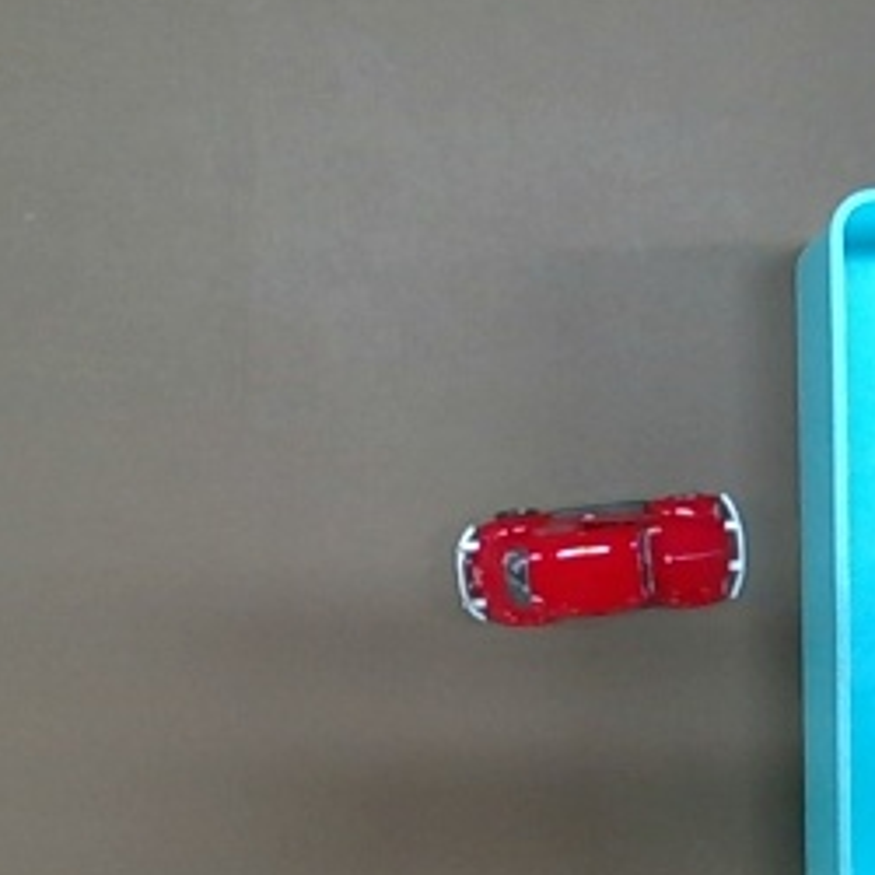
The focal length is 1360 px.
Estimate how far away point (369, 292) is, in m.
0.556
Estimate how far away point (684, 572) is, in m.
0.529
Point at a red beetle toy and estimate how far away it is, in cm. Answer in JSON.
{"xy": [663, 554], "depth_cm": 52.7}
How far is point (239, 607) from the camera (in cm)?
57.2
